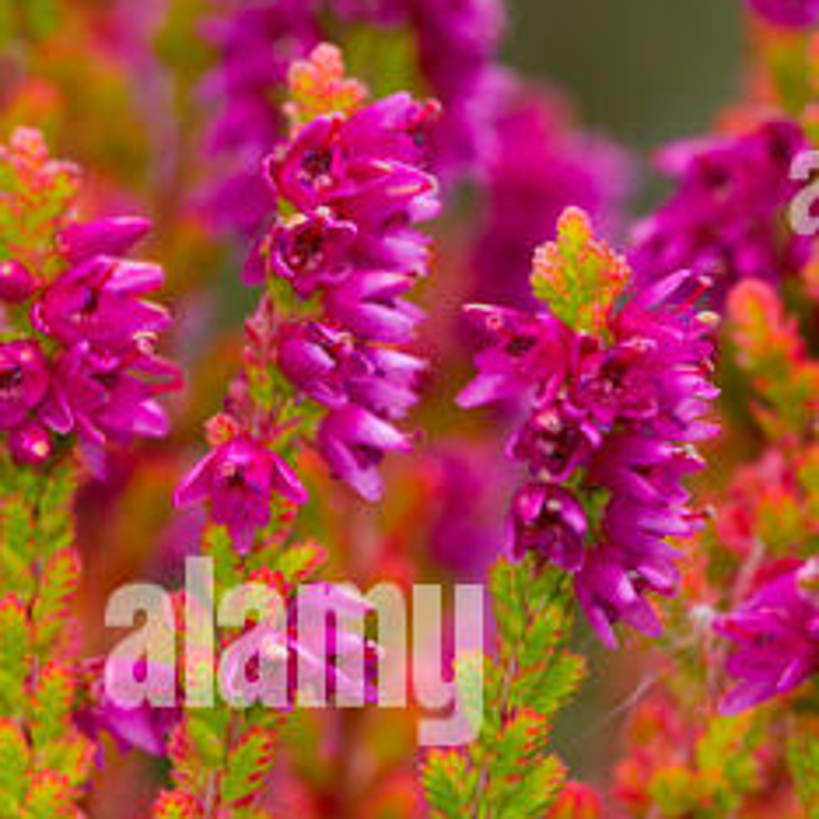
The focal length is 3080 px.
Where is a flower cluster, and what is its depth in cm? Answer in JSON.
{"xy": [334, 309], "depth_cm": 16.3}
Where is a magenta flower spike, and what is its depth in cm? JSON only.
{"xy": [603, 435], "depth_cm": 16.2}
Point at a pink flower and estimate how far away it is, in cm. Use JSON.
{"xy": [50, 365], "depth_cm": 16.7}
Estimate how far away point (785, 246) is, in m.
0.203
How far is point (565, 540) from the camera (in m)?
0.163
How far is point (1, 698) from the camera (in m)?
0.172
